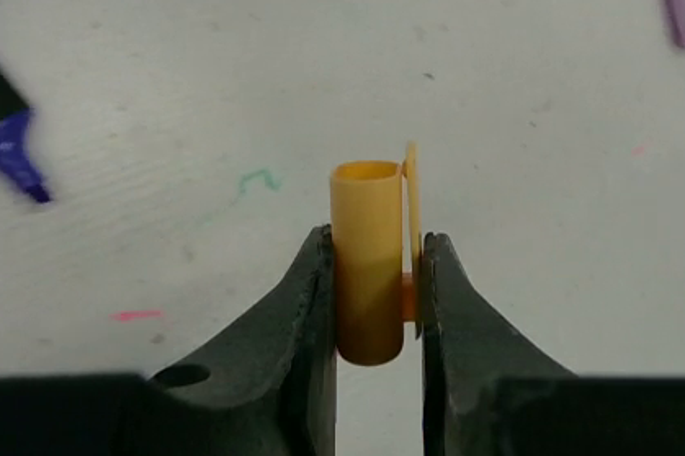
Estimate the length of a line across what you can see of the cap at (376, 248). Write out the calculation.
Physical span ≈ 4.2 cm
Endpoints: (373, 160), (382, 363)
Span in the image = √((382 - 373)² + (363 - 160)²) = 203 px
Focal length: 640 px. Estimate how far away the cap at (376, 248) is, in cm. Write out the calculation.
Distance from the camera = focal length · physical span / span in the image = 640 · 4.2 / 203 = 13.2 cm
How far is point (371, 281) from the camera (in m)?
0.129
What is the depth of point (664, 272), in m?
0.365
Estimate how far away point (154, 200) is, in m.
0.223
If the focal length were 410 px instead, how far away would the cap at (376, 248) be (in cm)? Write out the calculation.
Distance from the camera = focal length · physical span / span in the image = 410 · 4.2 / 203 = 8.5 cm
